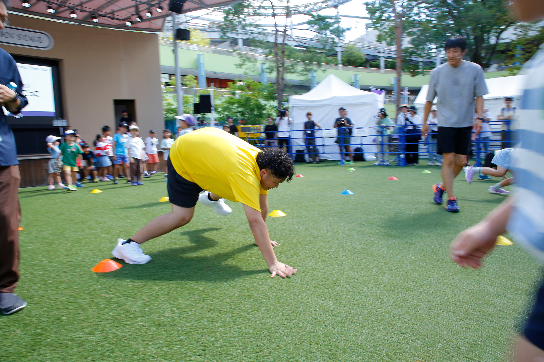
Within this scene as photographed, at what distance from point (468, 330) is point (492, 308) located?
1.14 feet

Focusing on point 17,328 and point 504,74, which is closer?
point 17,328

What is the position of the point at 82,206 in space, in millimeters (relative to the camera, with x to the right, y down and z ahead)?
(-3181, 430, 6027)

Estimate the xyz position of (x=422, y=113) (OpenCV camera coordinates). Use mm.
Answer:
(7852, -3522, 18812)

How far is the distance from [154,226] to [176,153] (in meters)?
0.64

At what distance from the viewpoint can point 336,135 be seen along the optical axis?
12.9 metres

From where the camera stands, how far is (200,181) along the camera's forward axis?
2.97 m

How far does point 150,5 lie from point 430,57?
16.1 metres

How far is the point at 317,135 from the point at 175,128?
692cm

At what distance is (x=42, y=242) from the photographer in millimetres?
3838

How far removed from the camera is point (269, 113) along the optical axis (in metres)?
23.9

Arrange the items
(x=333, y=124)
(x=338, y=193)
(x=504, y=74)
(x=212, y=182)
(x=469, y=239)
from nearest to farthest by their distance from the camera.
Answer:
(x=469, y=239) → (x=212, y=182) → (x=338, y=193) → (x=333, y=124) → (x=504, y=74)

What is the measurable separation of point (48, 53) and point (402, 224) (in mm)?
11537

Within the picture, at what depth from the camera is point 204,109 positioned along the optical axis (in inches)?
487

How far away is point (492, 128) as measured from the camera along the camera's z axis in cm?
1346

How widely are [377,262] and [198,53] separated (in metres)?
31.9

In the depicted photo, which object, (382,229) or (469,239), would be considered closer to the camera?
(469,239)

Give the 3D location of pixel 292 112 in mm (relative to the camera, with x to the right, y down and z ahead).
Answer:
(862, -2922, 15289)

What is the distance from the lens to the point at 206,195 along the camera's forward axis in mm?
4035

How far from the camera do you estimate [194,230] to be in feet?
13.8

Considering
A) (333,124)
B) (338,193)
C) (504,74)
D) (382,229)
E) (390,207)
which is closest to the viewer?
(382,229)

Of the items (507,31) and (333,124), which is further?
(507,31)

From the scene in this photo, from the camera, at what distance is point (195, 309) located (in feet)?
7.45
